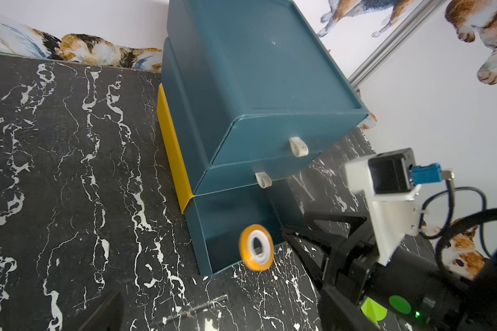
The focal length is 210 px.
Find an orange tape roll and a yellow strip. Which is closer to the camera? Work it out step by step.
Orange tape roll: pixel (257, 258), depth: about 28.2 cm
Yellow strip: pixel (168, 130), depth: about 33.9 cm
Comparison: 28.2 < 33.9
Answer: orange tape roll
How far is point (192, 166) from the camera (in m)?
0.264
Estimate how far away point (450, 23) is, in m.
0.530
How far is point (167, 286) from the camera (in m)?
0.295
